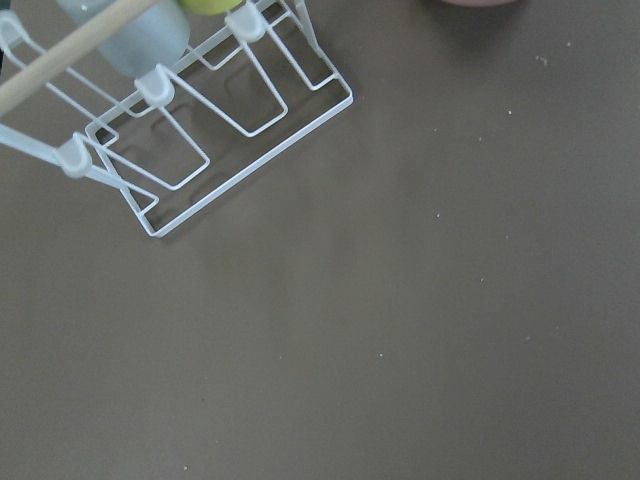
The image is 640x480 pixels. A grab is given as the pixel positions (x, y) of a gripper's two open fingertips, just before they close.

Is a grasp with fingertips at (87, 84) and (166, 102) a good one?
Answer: No

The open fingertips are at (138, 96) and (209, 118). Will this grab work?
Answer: Yes

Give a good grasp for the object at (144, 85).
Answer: [[157, 137], [184, 60]]

